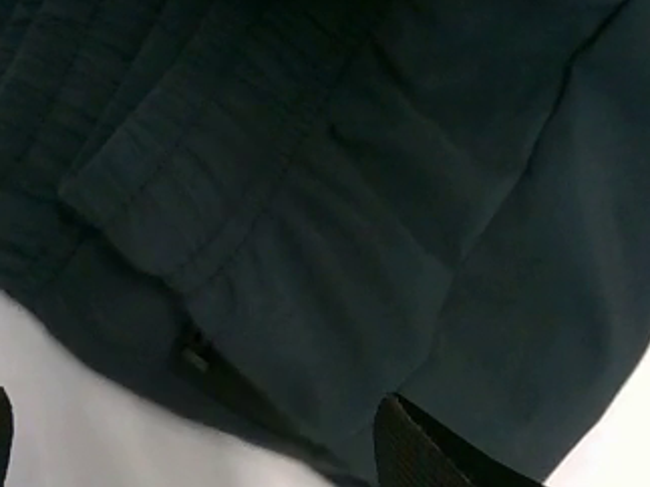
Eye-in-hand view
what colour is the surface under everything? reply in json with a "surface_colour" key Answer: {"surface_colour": "white"}
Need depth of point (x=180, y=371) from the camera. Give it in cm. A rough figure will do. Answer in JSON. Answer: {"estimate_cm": 22}
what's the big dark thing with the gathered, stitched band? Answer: it's a piece of clothing with an elastic waistband, probably shorts.
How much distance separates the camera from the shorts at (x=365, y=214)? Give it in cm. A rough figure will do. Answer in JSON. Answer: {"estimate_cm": 21}
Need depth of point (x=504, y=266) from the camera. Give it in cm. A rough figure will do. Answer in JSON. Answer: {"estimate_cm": 23}
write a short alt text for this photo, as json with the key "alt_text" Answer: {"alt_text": "close-up of a dark garment with a gathered waistband on a pale surface"}
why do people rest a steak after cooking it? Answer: so it keeps more of its juices
